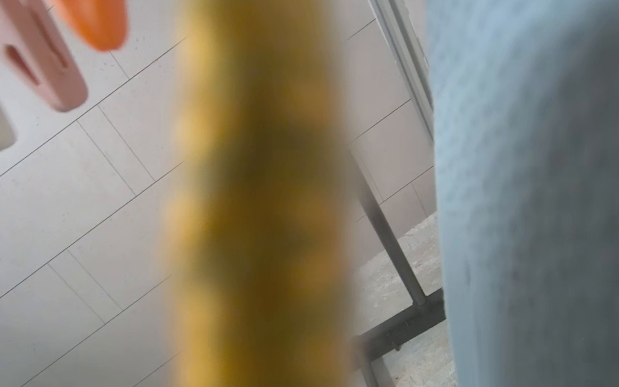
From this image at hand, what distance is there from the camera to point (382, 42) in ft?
1.966

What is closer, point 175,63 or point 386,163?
point 175,63

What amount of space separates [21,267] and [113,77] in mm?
324

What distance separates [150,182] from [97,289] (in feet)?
0.654

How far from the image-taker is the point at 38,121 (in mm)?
505

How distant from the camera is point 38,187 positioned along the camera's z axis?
518 millimetres

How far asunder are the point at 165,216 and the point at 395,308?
393mm

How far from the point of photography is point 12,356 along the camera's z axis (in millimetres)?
545

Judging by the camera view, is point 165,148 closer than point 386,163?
Yes

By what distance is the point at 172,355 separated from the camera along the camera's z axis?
2.017 ft

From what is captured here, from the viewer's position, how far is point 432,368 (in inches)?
14.64

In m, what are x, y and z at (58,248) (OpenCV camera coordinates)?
(-0.414, 0.085, 0.538)

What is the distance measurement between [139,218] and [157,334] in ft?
0.678

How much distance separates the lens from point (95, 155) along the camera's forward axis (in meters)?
0.531

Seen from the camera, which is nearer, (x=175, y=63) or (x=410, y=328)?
(x=410, y=328)

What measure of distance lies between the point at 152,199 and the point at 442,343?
475 millimetres

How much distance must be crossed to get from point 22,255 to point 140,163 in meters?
0.236

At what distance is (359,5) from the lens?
58.1cm

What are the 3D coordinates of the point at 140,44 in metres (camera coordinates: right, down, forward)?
(-0.257, -0.205, 0.527)

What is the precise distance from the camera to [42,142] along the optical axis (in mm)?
512

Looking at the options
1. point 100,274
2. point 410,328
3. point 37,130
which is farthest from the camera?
point 100,274

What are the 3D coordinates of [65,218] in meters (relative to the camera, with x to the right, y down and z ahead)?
(-0.396, 0.039, 0.535)

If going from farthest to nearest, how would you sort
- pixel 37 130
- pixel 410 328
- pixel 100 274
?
pixel 100 274 > pixel 37 130 > pixel 410 328
